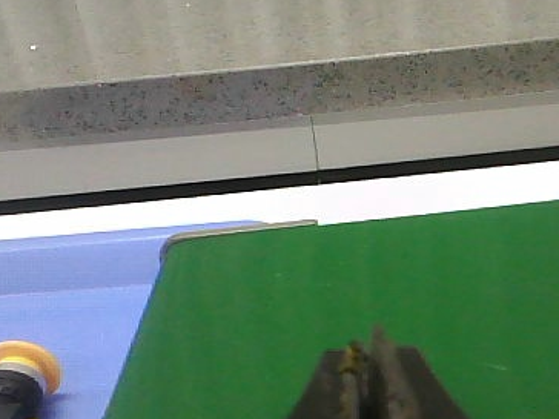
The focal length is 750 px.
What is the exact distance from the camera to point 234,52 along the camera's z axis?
565 millimetres

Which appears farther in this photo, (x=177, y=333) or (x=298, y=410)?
(x=177, y=333)

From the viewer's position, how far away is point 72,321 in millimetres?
452

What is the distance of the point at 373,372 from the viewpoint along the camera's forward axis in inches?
4.42

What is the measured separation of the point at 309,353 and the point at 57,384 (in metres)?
0.160

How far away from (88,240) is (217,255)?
14.2 centimetres

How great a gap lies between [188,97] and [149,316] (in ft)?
0.810

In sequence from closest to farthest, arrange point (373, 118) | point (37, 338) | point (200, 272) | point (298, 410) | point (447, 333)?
point (298, 410)
point (447, 333)
point (200, 272)
point (37, 338)
point (373, 118)

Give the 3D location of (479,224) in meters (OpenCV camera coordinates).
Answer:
(0.095, 0.007, 0.351)

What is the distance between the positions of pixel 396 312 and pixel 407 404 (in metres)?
0.211

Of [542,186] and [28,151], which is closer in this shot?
[542,186]

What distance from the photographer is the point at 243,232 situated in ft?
1.241

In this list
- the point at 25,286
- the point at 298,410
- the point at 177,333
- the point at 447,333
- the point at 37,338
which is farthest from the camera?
the point at 25,286

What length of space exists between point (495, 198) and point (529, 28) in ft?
0.421

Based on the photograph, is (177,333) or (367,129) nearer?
(177,333)

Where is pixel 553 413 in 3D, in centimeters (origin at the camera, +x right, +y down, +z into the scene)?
(9.1, 6.8, 24.1)

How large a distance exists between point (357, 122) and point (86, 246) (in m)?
0.207

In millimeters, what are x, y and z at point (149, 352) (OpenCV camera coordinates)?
(-51, 57, 308)

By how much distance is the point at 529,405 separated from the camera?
9.67 inches

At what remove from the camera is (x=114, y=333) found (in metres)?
0.435

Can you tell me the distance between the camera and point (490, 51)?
51.2 cm

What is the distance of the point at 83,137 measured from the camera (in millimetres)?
566

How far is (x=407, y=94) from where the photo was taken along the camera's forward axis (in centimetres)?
53.2
